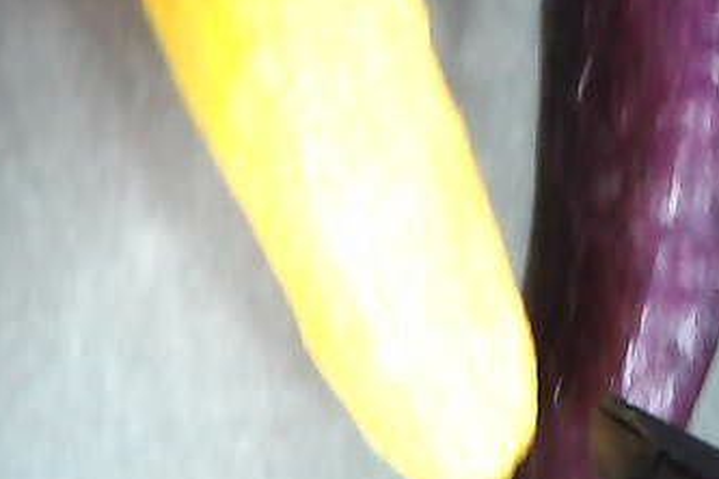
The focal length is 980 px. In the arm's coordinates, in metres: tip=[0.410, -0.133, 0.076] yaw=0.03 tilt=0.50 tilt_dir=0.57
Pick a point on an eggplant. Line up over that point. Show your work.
Eggplant: pixel (663, 171)
Going straight down, the gripper lands at: (133, 344)
Error right in the image ~ 0.096 m
Error up in the image ~ 0.032 m
Image right, in the arm's axes = (cos(yaw), sin(yaw)) = (cos(0.03), sin(0.03)) = (1.000, 0.030)
Image up, in the arm's axes = (-sin(yaw), cos(yaw)) = (-0.030, 1.000)
Move = error right * image right + error up * image up = 0.096 * (1.000, 0.030) + 0.032 * (-0.030, 1.000) = (0.095, 0.035) m
New position = tip + move = (0.410, -0.133) + (0.095, 0.035) = (0.505, -0.098) m
Length of the move = sqrt(0.095**2 + 0.035**2) = 0.101 m
Lined up already (within 0.02 m)? 0.101 >= 0.02, so no
